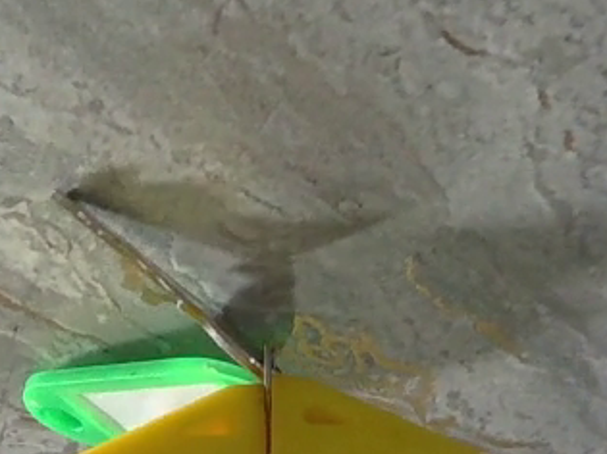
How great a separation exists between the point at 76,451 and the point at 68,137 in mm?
70

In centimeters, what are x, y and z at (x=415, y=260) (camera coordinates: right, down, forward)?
(1.5, 0.4, 10.5)

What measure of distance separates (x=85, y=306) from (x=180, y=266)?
0.057ft

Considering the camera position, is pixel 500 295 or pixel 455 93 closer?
pixel 455 93

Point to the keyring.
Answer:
[164, 279]

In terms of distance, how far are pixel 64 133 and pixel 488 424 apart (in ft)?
0.27

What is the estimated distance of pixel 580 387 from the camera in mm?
122

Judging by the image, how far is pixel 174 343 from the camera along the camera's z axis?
11.8cm

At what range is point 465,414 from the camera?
12.7cm

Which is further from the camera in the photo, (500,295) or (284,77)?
(500,295)

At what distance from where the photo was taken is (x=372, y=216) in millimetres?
100

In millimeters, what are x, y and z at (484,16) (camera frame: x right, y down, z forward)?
(20, -23, 81)

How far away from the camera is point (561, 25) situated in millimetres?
81

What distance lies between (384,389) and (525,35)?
64 millimetres

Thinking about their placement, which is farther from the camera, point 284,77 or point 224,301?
point 224,301

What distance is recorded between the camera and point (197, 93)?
8.8 centimetres

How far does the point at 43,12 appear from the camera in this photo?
0.266 feet

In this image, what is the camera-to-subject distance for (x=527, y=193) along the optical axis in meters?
0.10
